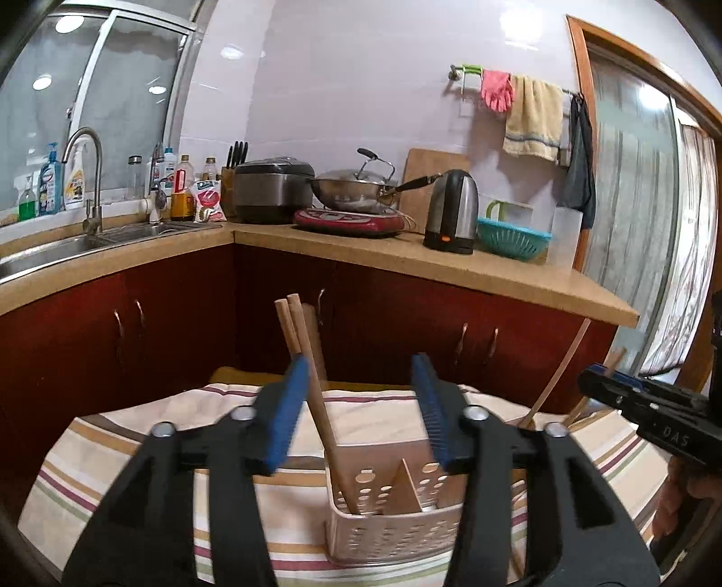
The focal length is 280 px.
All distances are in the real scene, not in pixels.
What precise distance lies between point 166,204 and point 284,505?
1102mm

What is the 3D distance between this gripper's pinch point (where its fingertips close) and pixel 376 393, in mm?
361

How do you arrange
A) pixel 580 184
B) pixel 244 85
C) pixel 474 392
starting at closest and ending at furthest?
pixel 474 392, pixel 580 184, pixel 244 85

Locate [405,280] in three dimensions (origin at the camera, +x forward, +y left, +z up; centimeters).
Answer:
(61.1, -9.9, 2.5)

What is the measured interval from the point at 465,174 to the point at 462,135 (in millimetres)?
448

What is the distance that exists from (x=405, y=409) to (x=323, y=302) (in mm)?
369

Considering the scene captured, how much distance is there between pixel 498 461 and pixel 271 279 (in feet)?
2.504

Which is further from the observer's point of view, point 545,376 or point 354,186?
point 354,186

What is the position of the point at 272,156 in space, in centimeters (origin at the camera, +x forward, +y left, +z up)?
(127.3, 46.0, 69.8)

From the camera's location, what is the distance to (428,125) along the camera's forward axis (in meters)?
0.984

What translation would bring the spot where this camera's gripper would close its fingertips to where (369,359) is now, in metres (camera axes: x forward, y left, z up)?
(0.570, -0.023, -0.140)

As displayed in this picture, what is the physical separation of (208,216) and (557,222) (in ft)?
4.061

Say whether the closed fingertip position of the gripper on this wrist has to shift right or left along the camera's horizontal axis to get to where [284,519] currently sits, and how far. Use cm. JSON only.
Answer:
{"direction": "left", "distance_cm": 7.9}

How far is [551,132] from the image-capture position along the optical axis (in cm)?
73.5

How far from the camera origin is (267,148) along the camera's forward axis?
1.271 m

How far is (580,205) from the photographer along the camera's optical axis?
74.8 centimetres

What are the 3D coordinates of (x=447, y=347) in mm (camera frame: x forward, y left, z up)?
(615, -202, -130)

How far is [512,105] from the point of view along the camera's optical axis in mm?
757

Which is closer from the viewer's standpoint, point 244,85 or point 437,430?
point 437,430

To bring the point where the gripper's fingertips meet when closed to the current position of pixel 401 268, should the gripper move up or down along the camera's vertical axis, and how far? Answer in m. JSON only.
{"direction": "up", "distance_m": 0.084}

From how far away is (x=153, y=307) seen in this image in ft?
1.757

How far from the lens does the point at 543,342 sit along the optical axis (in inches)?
20.80

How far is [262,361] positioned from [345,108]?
1128 mm

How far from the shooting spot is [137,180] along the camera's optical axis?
0.831m

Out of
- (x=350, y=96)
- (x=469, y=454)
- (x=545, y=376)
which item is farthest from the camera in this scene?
(x=350, y=96)

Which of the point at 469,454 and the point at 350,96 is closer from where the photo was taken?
the point at 469,454

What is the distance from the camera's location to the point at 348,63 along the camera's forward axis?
100.3 cm
